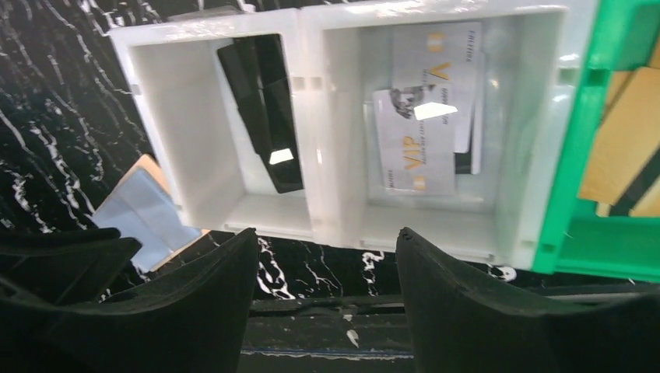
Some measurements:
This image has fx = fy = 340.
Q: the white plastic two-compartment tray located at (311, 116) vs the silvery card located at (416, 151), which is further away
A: the silvery card
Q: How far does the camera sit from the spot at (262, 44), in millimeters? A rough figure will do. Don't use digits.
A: two hundred forty-seven millimetres
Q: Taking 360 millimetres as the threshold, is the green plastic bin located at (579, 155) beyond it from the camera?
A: no
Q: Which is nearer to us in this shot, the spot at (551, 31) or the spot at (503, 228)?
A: the spot at (551, 31)
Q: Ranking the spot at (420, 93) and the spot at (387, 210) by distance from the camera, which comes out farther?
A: the spot at (387, 210)
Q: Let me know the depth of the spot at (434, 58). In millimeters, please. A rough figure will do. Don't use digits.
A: two hundred sixteen millimetres
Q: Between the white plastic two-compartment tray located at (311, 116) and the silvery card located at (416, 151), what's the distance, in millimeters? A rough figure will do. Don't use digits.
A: one hundred one millimetres
